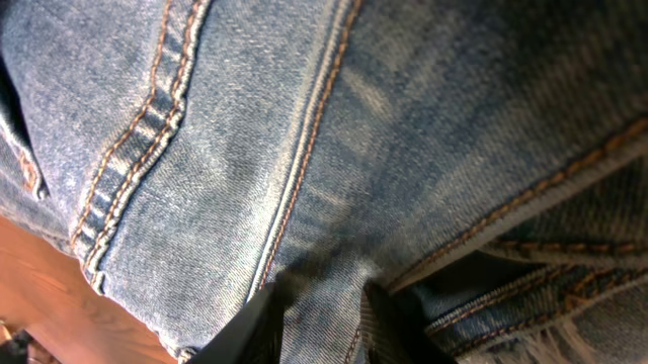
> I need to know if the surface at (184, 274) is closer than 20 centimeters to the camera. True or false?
true
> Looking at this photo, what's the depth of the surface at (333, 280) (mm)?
Around 98 millimeters.
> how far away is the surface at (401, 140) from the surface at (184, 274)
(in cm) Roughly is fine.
Approximately 9 centimeters.
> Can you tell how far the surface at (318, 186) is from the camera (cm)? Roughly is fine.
Somewhere near 9 centimeters.
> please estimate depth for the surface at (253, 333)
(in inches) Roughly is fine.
Approximately 3 inches.
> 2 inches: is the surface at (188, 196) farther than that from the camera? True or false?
true
